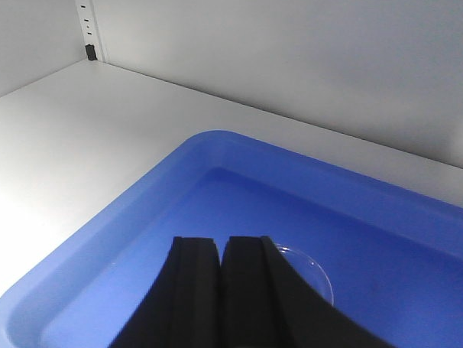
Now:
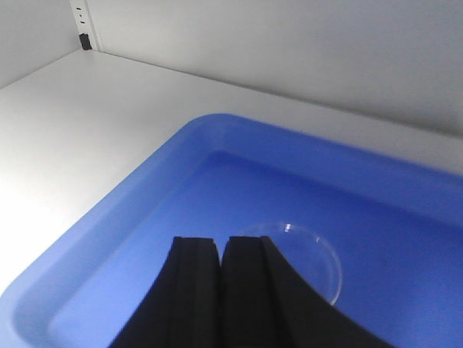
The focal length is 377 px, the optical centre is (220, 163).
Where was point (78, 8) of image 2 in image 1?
[86, 20]
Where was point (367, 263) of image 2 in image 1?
[359, 286]
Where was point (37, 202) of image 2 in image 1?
[35, 209]
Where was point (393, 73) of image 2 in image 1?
[391, 100]
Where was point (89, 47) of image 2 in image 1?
[95, 58]
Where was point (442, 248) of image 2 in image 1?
[433, 275]
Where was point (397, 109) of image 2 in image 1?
[393, 136]
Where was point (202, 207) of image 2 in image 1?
[199, 222]
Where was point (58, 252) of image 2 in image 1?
[56, 260]
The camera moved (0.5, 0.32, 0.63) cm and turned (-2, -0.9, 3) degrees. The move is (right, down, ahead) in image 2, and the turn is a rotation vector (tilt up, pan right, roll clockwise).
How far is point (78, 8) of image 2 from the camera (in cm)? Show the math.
In image 1: (86, 20)
Lens distortion: small
Corrected for the turn = (86, 20) rotated by (2, 0.9, -3) degrees = (83, 13)
Shift in x = 83 − 78 = 5 px, too small to triangulate
Depth ≈ 54.4 cm
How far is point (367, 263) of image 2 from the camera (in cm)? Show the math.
In image 1: (359, 286)
Lens distortion: small
Corrected for the turn = (359, 286) rotated by (2, 0.9, -3) degrees = (370, 265)
Shift in x = 370 − 367 = 3 px, too small to triangulate
Depth ≈ 26.8 cm
